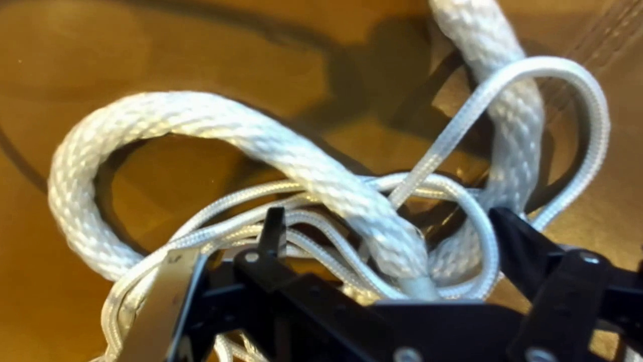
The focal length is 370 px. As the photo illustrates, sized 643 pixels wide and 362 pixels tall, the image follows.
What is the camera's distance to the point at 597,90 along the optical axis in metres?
0.137

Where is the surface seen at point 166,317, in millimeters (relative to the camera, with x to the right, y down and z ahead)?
(-37, 33, 88)

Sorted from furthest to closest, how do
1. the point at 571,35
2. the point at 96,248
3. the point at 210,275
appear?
the point at 96,248 → the point at 571,35 → the point at 210,275

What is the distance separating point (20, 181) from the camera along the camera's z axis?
17.5 cm

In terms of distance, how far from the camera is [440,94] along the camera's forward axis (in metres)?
0.150

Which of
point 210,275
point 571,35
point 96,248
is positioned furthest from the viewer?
point 96,248

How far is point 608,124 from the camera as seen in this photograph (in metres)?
0.143

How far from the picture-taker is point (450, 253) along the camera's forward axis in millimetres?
162

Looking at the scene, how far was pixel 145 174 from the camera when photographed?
0.556 ft

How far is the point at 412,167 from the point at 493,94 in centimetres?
4.3

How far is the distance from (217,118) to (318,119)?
0.136 feet

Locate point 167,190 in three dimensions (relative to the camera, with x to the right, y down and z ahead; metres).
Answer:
(-0.071, 0.005, 0.171)

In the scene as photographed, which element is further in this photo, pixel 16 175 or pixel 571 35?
pixel 16 175

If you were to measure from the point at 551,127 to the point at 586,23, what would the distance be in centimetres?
3.9

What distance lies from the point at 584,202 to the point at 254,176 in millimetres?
142

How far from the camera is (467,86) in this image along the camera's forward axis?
0.149 meters

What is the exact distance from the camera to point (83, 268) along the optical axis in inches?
7.41

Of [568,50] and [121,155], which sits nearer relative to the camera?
[568,50]

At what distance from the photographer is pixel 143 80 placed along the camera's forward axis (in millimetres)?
155

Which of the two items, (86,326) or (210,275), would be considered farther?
(86,326)

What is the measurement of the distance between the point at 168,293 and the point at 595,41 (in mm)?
169

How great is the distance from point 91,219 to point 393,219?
134 mm

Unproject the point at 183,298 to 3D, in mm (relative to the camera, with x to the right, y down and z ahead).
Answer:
(-35, 30, 95)
